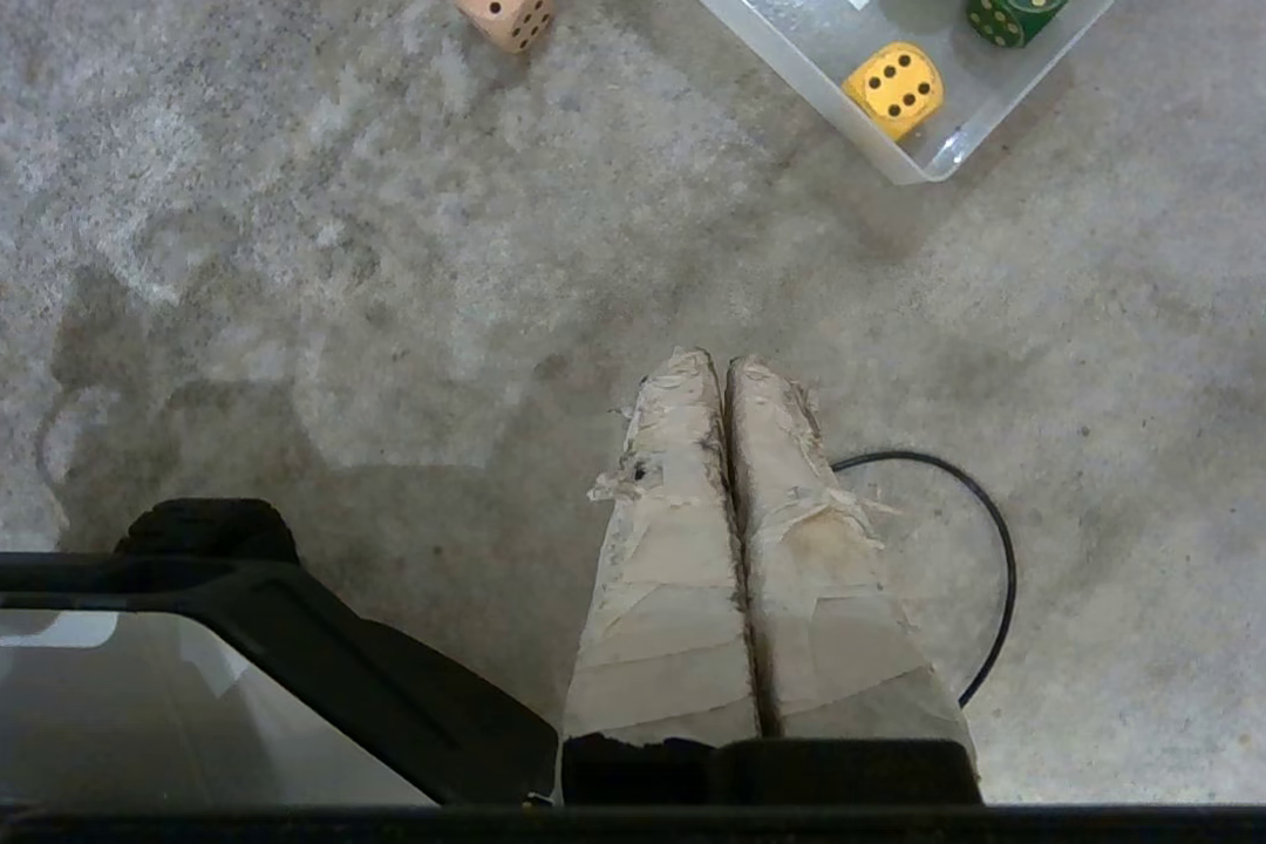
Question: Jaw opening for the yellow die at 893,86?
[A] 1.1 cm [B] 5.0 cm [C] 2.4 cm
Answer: [B] 5.0 cm

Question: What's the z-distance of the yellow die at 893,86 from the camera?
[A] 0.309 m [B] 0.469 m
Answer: [B] 0.469 m

